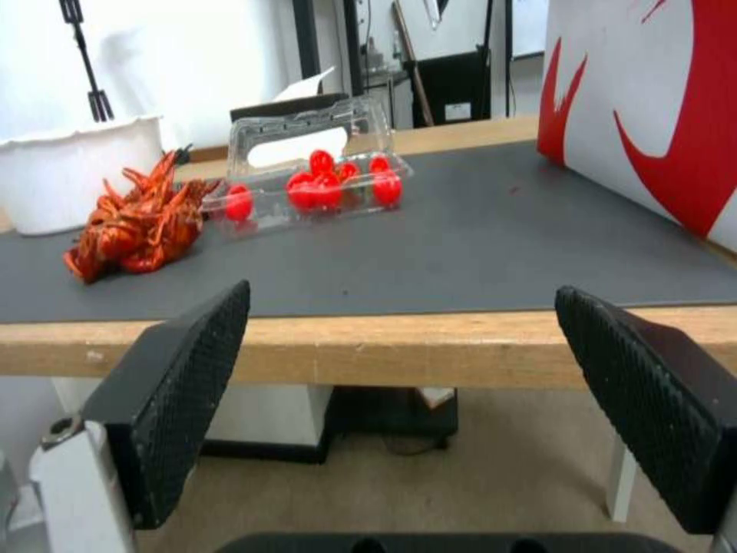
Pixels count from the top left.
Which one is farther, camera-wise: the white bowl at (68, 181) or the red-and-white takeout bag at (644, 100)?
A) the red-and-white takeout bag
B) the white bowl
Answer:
B)
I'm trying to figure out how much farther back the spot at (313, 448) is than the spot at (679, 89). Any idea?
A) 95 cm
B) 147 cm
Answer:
A)
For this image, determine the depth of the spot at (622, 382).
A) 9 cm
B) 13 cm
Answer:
A)
